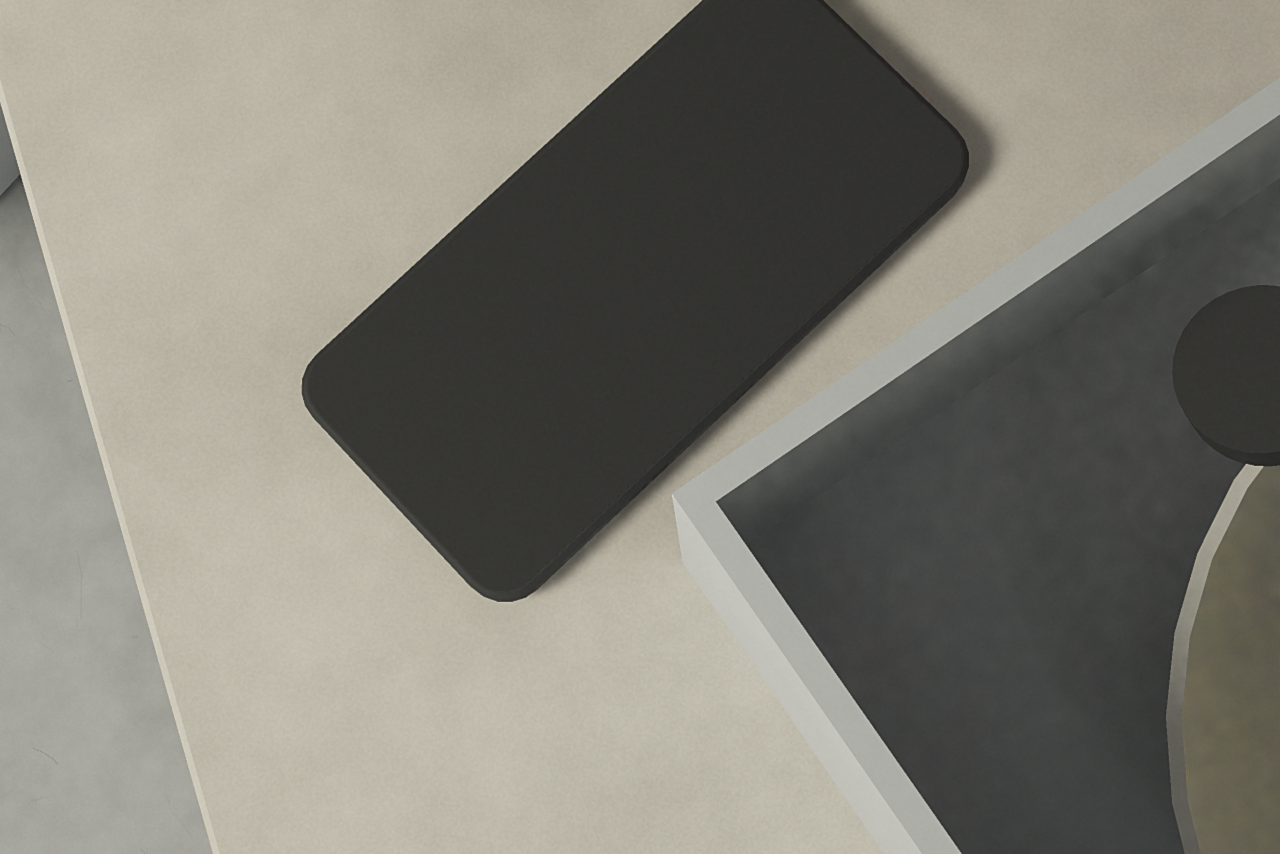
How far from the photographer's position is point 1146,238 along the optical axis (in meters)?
0.39

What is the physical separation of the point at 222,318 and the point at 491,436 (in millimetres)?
73

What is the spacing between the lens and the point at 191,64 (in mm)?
478

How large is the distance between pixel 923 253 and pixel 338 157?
0.14 m

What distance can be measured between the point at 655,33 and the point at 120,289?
0.473ft

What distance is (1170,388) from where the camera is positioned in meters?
0.45

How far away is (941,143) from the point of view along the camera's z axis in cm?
45.9

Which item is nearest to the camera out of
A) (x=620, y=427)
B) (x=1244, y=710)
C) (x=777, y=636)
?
(x=777, y=636)

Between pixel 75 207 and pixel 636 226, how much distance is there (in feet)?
0.45

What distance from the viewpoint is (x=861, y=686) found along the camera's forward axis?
44.4cm

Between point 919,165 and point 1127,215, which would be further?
point 919,165

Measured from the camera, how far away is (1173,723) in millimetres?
375

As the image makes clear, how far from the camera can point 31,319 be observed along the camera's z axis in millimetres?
1407

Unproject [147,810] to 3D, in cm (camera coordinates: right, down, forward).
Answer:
(-34.2, 26.6, 134.5)

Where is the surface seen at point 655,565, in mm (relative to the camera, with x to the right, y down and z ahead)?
(4, 32, 453)

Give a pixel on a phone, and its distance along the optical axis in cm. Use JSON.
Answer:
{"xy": [632, 283], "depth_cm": 45.6}

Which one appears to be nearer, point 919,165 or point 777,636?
point 777,636

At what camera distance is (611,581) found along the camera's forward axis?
45.3 centimetres
